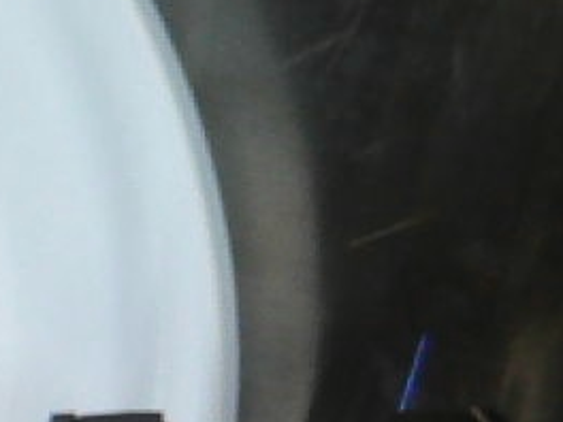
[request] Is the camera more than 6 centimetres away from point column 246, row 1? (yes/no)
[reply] yes
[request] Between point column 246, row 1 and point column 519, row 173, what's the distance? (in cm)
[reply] The distance separating point column 246, row 1 and point column 519, row 173 is roughly 4.3 centimetres.
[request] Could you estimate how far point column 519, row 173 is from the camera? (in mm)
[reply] Measured from the camera, point column 519, row 173 is 137 millimetres away.
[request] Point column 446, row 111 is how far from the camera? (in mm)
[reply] From where the picture was taken, point column 446, row 111 is about 138 millimetres away.
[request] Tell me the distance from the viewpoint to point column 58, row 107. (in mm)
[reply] Measured from the camera, point column 58, row 107 is 149 millimetres away.
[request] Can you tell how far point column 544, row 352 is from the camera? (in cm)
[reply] Point column 544, row 352 sits 13.8 centimetres from the camera.
